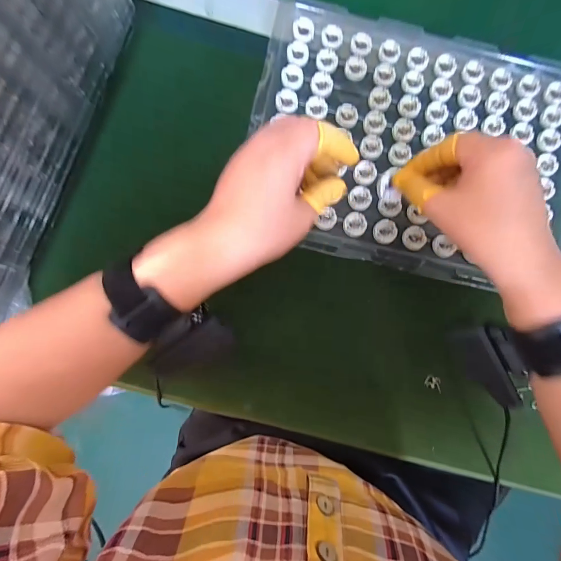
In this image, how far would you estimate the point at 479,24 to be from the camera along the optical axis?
0.52m

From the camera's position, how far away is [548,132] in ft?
1.15

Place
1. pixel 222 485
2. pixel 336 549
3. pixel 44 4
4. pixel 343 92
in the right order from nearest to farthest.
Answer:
pixel 336 549
pixel 222 485
pixel 44 4
pixel 343 92

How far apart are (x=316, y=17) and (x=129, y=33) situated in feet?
0.65

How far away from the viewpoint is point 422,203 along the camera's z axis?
0.24 m

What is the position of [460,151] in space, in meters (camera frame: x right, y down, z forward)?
(0.124, -0.087, 0.222)

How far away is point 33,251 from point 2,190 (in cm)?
6.2

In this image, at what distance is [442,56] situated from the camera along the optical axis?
362 mm

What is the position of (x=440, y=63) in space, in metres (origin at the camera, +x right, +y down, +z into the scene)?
(0.174, -0.234, 0.361)

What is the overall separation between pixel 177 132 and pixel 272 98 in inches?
6.26

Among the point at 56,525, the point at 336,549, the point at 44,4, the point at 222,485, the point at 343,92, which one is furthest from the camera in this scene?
the point at 343,92

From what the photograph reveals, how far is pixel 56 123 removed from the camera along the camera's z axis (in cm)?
28.9

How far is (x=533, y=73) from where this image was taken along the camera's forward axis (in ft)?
1.19

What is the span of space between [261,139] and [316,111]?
0.577 feet

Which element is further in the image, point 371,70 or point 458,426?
point 371,70

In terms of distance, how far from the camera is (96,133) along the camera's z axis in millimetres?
338

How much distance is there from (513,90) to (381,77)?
5.78 inches

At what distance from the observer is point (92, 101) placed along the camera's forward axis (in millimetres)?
318

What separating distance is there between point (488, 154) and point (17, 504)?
0.33 metres

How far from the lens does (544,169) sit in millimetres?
347

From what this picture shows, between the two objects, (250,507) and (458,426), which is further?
(458,426)

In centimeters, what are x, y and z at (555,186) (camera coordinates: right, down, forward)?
(29.6, -9.9, 34.3)
